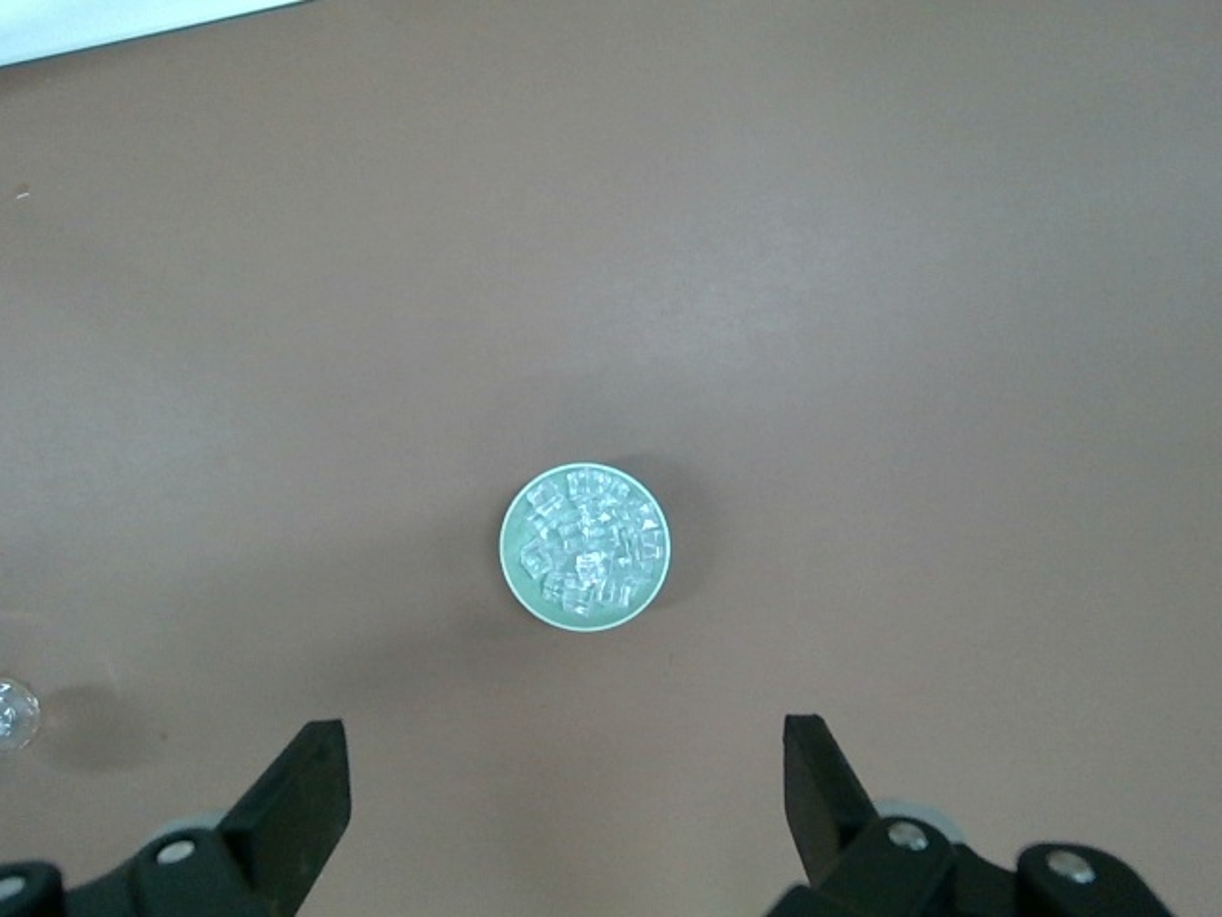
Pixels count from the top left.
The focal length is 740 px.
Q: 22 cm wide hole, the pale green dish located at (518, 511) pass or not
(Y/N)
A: Y.
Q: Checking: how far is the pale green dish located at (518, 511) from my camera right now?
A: Approx. 58.8 cm.
